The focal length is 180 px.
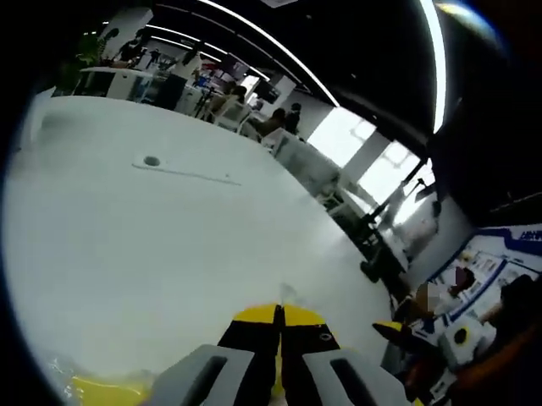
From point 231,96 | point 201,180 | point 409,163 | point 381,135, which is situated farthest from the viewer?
point 381,135

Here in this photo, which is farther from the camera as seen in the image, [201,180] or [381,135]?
[381,135]

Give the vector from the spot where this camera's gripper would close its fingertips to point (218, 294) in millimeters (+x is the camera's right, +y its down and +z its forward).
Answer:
(-77, 45, 84)

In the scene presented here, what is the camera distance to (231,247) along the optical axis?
0.288 metres

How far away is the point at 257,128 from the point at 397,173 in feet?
11.821

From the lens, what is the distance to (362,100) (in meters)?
3.305

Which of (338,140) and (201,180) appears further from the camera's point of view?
(338,140)

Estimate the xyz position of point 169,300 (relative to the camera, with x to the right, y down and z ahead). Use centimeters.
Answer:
(-12.4, 9.0, 15.9)

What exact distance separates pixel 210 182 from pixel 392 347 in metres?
0.630

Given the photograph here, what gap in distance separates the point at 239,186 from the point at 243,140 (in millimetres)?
574

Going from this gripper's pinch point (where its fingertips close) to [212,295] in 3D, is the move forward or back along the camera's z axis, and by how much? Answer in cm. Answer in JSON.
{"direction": "forward", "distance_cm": 7.7}

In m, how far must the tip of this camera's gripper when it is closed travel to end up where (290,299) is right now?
0.173

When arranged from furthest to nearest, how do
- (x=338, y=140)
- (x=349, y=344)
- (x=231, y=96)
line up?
(x=338, y=140), (x=231, y=96), (x=349, y=344)

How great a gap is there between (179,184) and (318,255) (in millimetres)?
364

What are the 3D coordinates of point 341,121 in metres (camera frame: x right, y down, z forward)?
(1.858, -3.018, 4.614)

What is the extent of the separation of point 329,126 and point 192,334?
5818 millimetres

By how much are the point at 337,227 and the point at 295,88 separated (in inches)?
259.95

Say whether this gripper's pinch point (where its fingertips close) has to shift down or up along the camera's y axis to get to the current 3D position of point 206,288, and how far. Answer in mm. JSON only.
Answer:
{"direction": "down", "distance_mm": 35}

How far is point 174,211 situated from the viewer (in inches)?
10.29

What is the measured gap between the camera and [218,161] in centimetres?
50.5

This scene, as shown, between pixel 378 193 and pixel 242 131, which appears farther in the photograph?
pixel 378 193

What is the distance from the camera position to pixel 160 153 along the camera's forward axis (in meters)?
0.344

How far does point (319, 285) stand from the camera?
13.86 inches

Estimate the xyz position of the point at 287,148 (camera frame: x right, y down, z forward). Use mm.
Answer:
(44, -448, 1048)

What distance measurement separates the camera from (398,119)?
2966 mm

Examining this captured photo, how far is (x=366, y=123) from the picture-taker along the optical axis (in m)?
4.211

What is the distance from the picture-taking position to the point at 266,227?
1.303ft
